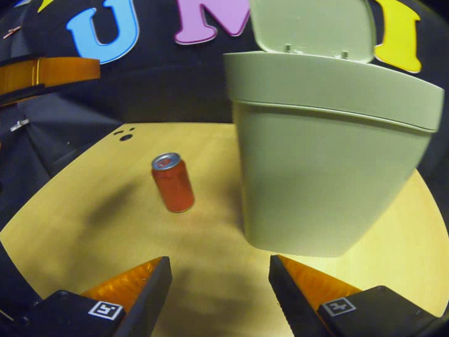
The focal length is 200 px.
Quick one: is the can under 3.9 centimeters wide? No
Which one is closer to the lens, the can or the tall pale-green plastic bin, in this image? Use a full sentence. Measured from the camera, the closer of the can and the tall pale-green plastic bin is the tall pale-green plastic bin.
